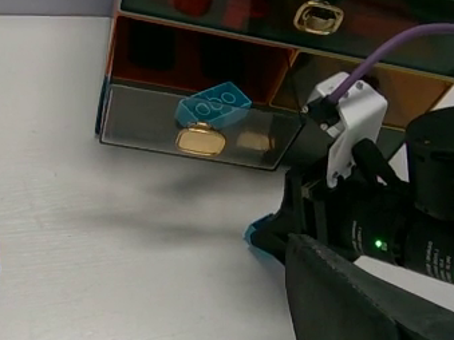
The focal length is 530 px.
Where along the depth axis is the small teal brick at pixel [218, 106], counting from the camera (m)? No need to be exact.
About 0.48 m.

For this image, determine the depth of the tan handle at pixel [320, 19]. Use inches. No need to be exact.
About 17 in.

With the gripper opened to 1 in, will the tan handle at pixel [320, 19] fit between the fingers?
No.

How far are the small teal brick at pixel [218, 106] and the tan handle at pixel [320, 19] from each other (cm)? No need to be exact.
About 11 cm.

